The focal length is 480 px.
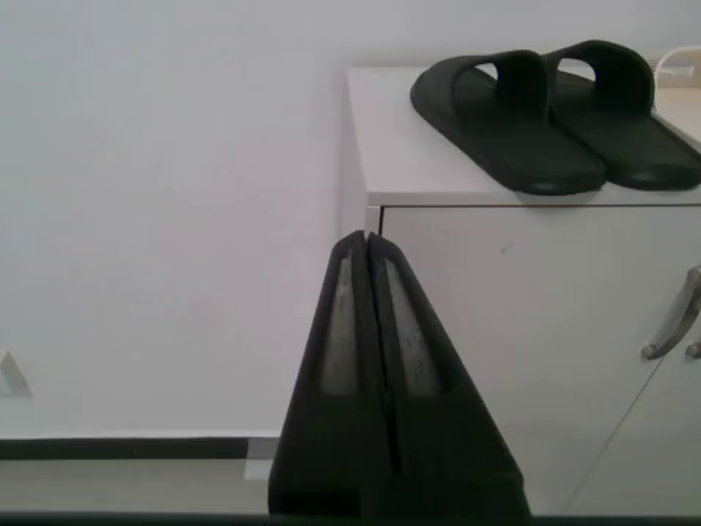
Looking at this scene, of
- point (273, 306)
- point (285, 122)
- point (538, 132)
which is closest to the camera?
point (538, 132)

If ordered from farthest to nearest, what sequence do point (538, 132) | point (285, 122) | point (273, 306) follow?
1. point (273, 306)
2. point (285, 122)
3. point (538, 132)

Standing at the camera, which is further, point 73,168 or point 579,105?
point 73,168

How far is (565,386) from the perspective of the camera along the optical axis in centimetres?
47.8

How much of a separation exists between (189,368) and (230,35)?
569mm

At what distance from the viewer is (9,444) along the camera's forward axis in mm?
931

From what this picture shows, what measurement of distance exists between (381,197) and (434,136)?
0.10 metres

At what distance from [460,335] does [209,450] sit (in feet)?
2.55

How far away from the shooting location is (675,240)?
14.81 inches

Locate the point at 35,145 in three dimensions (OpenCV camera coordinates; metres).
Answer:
(-0.411, -0.154, 0.593)

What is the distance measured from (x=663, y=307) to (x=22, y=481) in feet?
3.80

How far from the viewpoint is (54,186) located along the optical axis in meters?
0.63

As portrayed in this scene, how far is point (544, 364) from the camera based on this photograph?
1.484 ft

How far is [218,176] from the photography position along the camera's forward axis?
2.106 feet

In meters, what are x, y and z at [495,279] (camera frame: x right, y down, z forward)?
(0.113, 0.013, 0.380)

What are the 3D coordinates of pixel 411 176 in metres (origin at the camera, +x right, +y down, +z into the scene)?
(0.041, -0.060, 0.333)

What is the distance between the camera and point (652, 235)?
371 millimetres

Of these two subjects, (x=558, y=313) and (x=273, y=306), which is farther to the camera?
(x=273, y=306)

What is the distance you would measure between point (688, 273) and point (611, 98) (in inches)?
6.30

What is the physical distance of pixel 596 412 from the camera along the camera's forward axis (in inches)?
20.05

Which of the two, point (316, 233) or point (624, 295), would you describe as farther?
point (316, 233)

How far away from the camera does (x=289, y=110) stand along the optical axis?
60.3 centimetres

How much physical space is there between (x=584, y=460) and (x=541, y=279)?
31.3 centimetres
